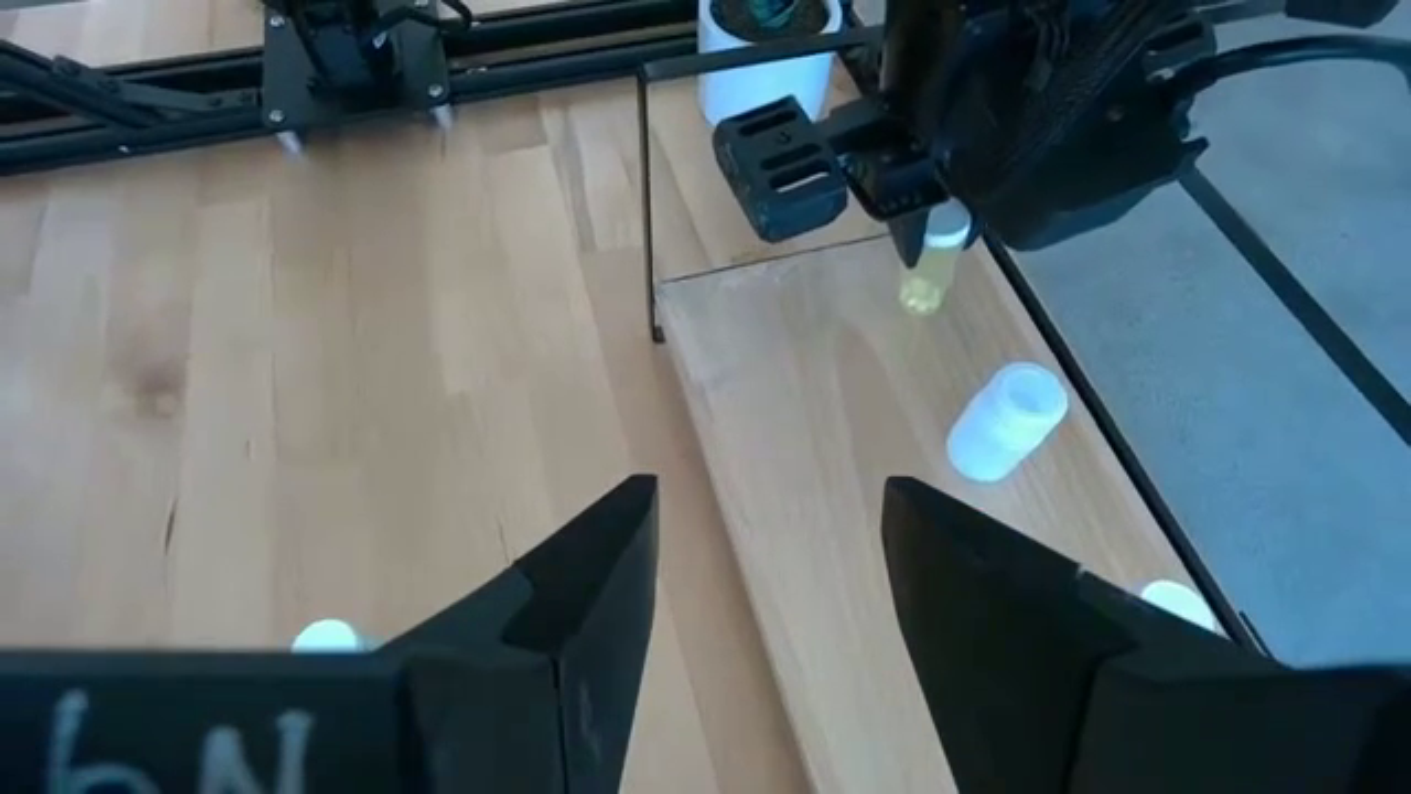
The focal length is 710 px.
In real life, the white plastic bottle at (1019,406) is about 6.4cm long.
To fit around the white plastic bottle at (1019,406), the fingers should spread 3.4cm.
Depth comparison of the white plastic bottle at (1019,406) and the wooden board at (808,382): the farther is the wooden board.
